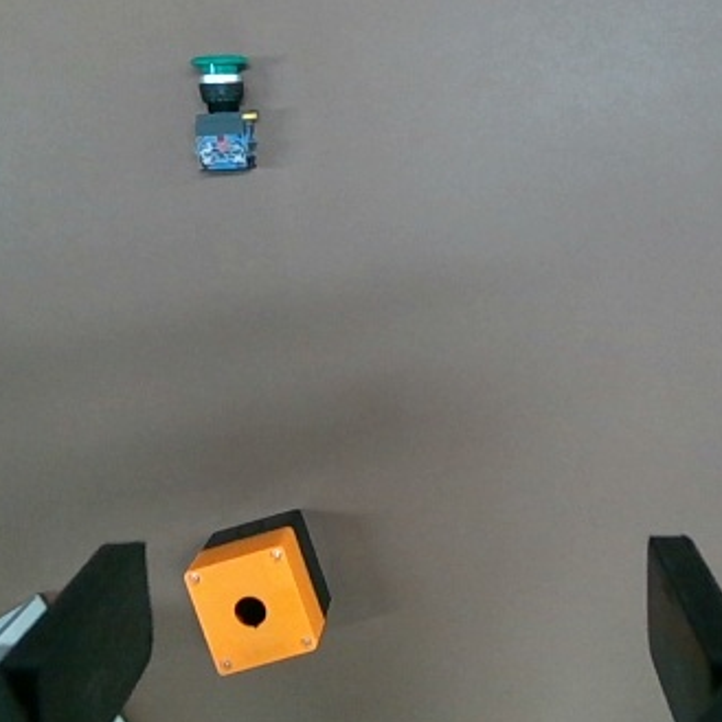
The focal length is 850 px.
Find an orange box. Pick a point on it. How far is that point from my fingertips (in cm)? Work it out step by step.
Where the fingertips would meet: pixel (399, 554), depth ≈ 16.4 cm
Orange box: pixel (257, 587), depth ≈ 57.2 cm
Ahead = object depth - fingertip depth = 57.2 - 16.4 = 40.8 cm
Right of the fingertips ≈ -12.2 cm
Down from the fingertips ≈ 17.2 cm
Straight-line distance = √(ahead² + right² + down²) = √(40.8² + (-12.2)² + 17.2²) = 45.9 cm
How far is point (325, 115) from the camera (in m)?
0.599
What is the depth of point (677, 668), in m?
0.131
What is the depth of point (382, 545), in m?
0.633
